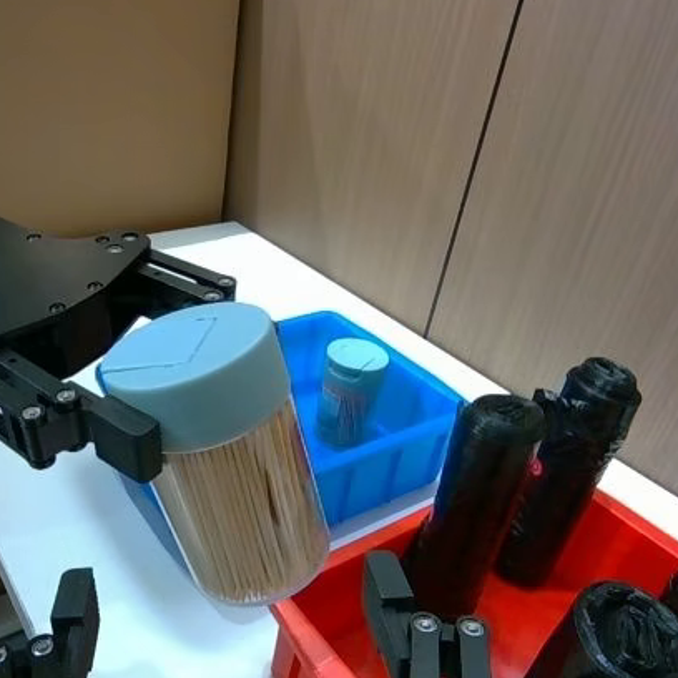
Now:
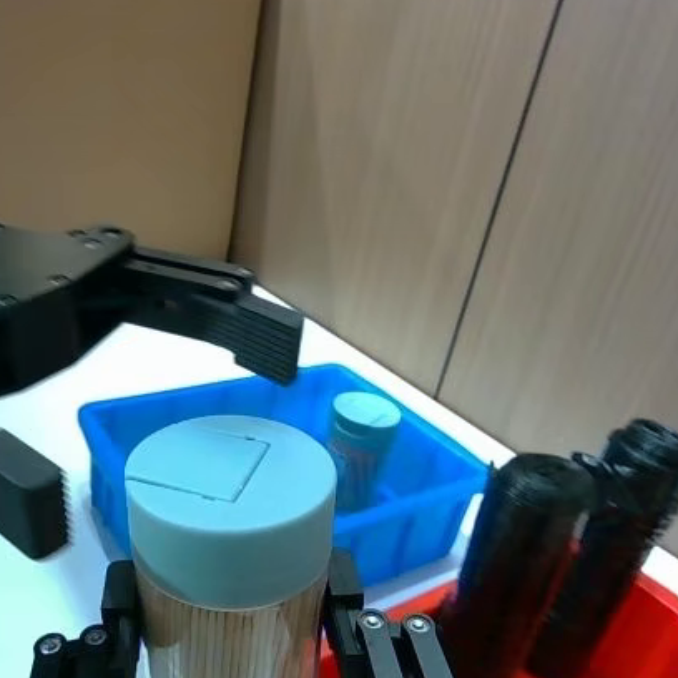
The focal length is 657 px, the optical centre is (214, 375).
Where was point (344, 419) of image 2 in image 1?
[337, 365]
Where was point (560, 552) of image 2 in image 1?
[518, 477]
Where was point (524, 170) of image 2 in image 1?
[503, 117]
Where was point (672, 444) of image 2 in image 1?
[619, 379]
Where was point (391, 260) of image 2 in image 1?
[380, 206]
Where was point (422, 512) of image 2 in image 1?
[409, 445]
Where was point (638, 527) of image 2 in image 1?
[592, 452]
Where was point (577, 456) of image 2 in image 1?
[539, 392]
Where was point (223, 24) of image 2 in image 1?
out of view
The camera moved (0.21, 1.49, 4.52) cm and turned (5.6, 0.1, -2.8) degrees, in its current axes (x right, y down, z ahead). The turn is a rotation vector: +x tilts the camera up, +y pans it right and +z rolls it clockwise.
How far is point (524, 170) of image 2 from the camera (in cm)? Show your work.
Match in image 1: (503, 117)
Lens distortion: small
Corrected for the turn = (503, 117) rotated by (-5.6, -0.1, 2.8) degrees = (503, 202)
Parallax in y = 202 - 170 = 32 px
Pixels from centre = 202 - 375 = -173 px
Depth = (focal length * move down - pixels from centre * move ahead) / parallax = (657 * 1.49 - (-173) * 4.52) / 32 = (978.93 - (-781.96)) / 32 = 1760.89 / 32 = 55.0 cm
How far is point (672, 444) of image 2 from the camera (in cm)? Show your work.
Match in image 1: (619, 379)
Lens distortion: small
Corrected for the turn = (619, 379) rotated by (-5.6, -0.1, 2.8) degrees = (618, 463)
Parallax in x = 618 - 672 = -54 px
Pixels from centre = 618 - 214 = 404 px
Depth = (focal length * move right - pixels from centre * move ahead) / parallax = (657 * 0.21 - 404 * 4.52) / (-54) = (137.97 - 1826.08) / (-54) = -1688.11 / (-54) = 31.3 cm
